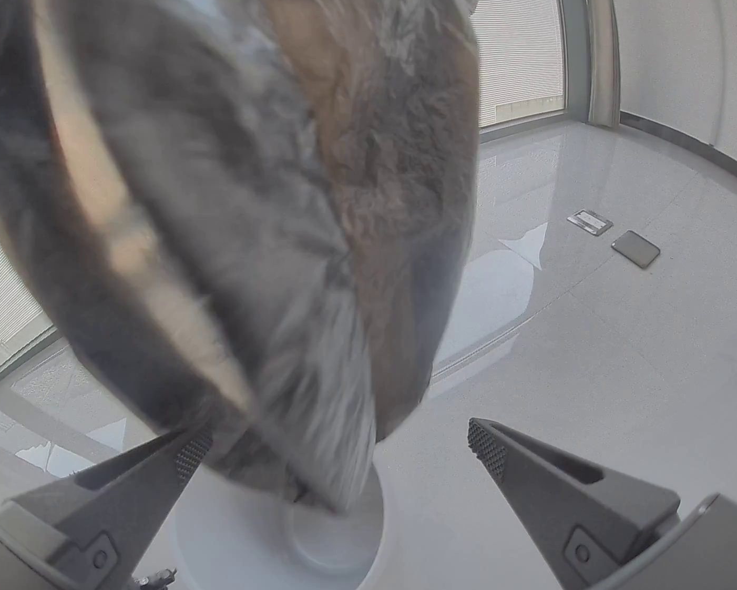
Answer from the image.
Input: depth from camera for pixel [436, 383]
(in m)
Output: 0.482 meters
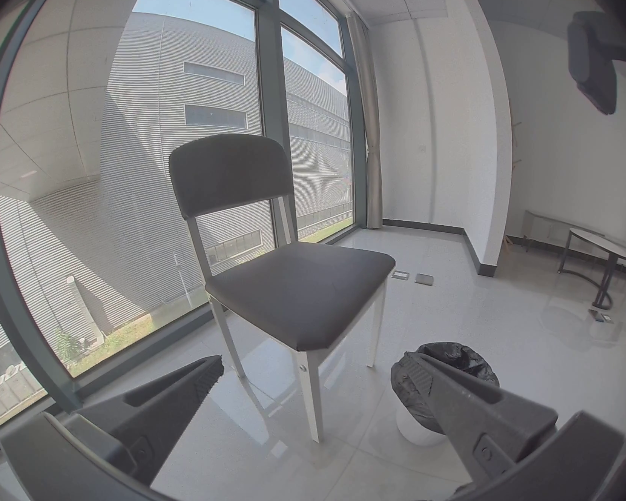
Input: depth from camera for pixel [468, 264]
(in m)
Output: 1.080 meters
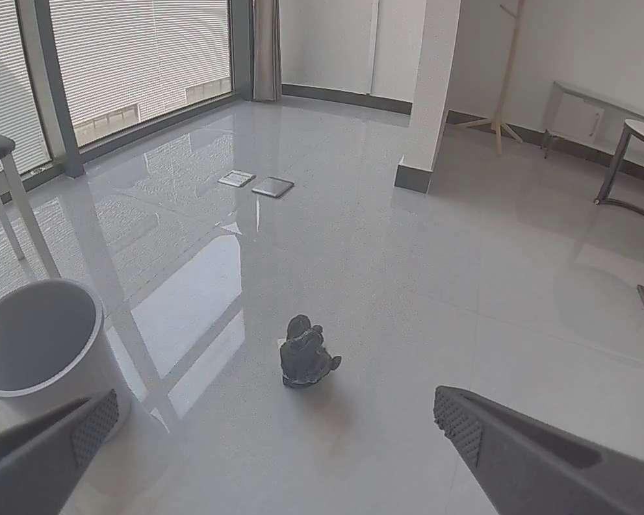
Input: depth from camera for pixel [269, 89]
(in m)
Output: 2.187 meters
